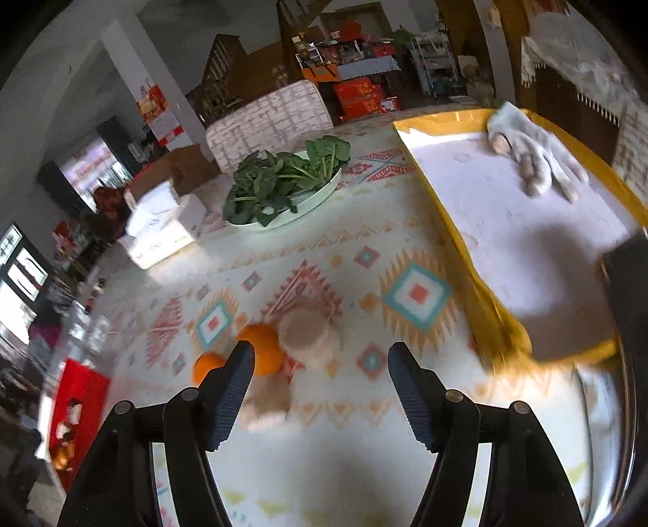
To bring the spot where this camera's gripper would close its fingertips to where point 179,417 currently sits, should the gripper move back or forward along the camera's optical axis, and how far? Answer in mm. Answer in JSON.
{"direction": "back", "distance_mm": 70}

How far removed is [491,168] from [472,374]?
225 mm

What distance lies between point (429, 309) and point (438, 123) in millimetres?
264

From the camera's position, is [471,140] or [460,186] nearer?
[460,186]

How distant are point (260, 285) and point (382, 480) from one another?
0.616ft

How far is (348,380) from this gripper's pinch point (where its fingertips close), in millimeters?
33

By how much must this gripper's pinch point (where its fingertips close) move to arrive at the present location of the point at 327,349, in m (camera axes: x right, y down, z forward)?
(0.003, 0.004, 0.014)

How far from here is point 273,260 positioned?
0.800 ft

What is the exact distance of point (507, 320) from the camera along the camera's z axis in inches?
3.40

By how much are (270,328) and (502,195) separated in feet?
0.77

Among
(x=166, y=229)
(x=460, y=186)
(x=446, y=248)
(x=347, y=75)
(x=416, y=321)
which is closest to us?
(x=416, y=321)

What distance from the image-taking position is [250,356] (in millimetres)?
104

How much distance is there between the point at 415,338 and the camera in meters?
0.14

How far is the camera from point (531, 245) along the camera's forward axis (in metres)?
0.14

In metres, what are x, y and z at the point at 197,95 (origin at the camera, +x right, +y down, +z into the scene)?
(-1.627, -2.459, 2.327)

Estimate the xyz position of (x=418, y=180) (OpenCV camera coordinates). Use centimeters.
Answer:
(10.7, -10.9, 24.0)

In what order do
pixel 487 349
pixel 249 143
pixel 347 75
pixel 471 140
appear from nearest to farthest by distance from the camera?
pixel 487 349 → pixel 471 140 → pixel 249 143 → pixel 347 75

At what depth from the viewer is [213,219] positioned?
377mm

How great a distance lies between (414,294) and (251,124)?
2.498 ft

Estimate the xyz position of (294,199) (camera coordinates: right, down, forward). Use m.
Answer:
(-0.026, -0.081, 0.241)

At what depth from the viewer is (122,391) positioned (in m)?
0.21

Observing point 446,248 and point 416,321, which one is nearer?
point 416,321

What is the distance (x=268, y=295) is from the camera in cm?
21.6

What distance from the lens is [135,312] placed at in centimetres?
30.8

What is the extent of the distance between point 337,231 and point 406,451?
0.19 meters

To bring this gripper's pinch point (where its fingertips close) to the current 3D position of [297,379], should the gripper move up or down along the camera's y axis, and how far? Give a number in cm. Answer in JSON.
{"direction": "down", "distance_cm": 3.0}

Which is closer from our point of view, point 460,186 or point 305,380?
point 305,380
